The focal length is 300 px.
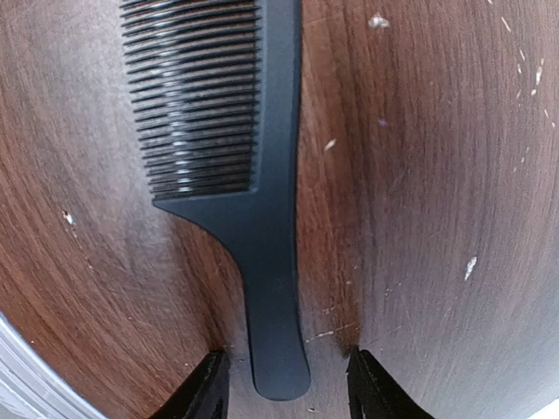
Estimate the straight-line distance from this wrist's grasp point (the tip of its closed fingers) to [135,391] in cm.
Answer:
7.5

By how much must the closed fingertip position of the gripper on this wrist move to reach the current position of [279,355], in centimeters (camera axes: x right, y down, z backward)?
(-0.3, -0.4, 0.0)

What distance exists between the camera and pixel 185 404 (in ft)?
0.197

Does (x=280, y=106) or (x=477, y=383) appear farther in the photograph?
(x=477, y=383)

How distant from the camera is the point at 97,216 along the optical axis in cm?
6.5

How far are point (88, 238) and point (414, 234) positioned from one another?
0.087 m

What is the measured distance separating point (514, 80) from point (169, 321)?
11.9cm

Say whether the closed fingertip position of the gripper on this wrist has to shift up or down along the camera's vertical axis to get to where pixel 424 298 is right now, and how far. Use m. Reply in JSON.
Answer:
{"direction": "up", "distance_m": 0.025}

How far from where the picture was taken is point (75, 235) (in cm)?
6.7

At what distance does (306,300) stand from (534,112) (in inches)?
3.37

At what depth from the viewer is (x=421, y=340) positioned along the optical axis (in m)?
0.097

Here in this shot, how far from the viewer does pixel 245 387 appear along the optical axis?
10.2 centimetres

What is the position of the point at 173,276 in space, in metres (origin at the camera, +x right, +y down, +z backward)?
(-0.030, 0.018, -0.074)

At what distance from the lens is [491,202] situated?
7.1 cm

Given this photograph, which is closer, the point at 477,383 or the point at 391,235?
the point at 391,235

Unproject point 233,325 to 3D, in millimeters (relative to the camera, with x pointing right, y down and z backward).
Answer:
(-15, 35, -84)

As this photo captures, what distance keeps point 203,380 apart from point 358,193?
6.5cm

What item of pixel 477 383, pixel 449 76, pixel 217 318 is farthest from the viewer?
pixel 477 383

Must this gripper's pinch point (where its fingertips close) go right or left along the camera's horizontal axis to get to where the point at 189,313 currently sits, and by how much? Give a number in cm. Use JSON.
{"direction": "left", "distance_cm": 2.9}

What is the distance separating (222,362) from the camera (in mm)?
84

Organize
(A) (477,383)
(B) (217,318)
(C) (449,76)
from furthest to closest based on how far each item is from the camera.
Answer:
(A) (477,383) > (B) (217,318) > (C) (449,76)

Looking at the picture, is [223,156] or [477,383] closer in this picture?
[223,156]

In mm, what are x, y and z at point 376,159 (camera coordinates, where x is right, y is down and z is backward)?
(20, -11, -63)

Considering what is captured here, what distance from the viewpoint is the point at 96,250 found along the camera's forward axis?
0.069 meters

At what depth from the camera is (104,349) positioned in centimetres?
8.9

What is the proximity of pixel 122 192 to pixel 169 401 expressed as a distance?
0.177 feet
